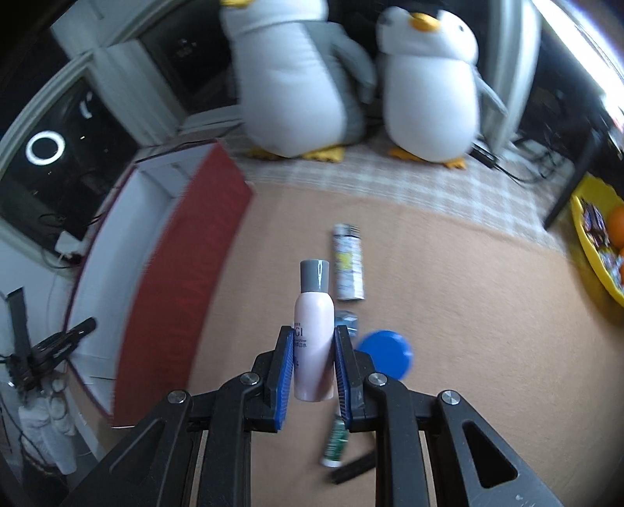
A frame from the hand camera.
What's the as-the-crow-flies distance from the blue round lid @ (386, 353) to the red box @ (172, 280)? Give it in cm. 20 centimeters or so.
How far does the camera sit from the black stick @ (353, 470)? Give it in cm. Its depth is about 15 centimeters.
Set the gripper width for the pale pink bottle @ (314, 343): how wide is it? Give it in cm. The pale pink bottle @ (314, 343): about 2 centimeters.
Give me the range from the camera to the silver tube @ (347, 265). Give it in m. Close to 0.23 meters.
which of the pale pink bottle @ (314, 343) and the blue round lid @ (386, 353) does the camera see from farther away The blue round lid lies farther out.
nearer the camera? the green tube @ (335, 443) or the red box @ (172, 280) The closer one is the green tube.
